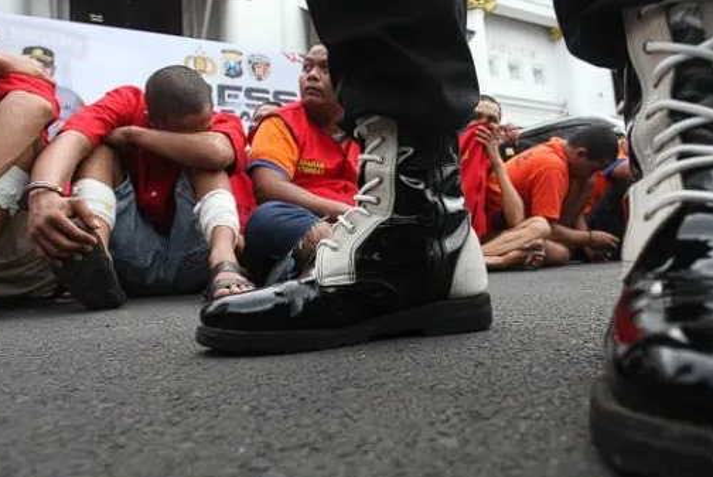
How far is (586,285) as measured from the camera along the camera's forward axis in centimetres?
132

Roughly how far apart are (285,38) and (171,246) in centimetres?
422

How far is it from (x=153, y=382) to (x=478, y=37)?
6819 millimetres

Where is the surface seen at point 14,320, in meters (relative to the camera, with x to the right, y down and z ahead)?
(-0.59, 0.14, 1.09)

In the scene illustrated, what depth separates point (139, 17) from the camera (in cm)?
539

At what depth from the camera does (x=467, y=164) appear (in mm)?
2182

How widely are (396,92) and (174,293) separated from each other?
120 cm

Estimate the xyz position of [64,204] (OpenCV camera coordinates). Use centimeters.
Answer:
(-53, -6, 113)

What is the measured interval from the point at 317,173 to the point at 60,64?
7.11ft

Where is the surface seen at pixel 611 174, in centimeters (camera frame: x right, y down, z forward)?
(114, -28, 262)

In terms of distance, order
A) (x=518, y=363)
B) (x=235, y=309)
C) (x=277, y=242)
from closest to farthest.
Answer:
(x=518, y=363), (x=235, y=309), (x=277, y=242)

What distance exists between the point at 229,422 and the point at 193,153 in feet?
3.74

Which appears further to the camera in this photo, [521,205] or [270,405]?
[521,205]

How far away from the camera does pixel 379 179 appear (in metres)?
0.58

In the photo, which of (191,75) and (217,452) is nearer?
(217,452)

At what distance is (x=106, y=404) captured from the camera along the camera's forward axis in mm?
387

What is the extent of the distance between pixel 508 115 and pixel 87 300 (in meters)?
6.57

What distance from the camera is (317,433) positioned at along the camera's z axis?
302 millimetres

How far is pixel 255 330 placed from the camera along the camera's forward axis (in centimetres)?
54

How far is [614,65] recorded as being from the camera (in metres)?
0.43

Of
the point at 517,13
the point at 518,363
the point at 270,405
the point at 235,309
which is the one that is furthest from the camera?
the point at 517,13

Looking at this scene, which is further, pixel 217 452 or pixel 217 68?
pixel 217 68

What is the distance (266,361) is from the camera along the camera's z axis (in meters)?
0.51
